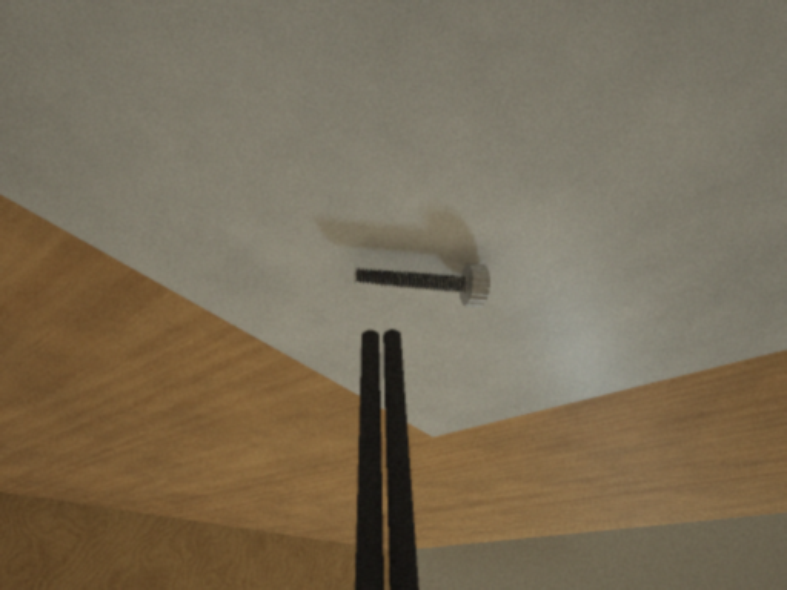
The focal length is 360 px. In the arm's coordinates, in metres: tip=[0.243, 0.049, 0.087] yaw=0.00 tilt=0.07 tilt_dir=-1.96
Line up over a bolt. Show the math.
Bolt: at (468, 285)
Going straight down, the gripper lands at: (382, 230)
Gap right in the picture ≈ 0.036 m
Gap up in the picture ≈ -0.020 m
Picture right, in the arm's axes = (cos(yaw), sin(yaw)) = (cos(0.00), sin(0.00)) = (1.000, 0.000)
Picture up, in the arm's axes = (-sin(yaw), cos(yaw)) = (0.000, 1.000)
Move = gap right * picture right + gap up * picture up = 0.036 * (1.000, 0.000) + (-0.020) * (0.000, 1.000) = (0.036, -0.020) m
New position = tip + move = (0.243, 0.049) + (0.036, -0.020) = (0.279, 0.029) m
Distance to move = sqrt(0.036^2 + (-0.020)^2) = 0.041 m
Lined up before moving (within 0.02 m)? 0.041 >= 0.02, so no
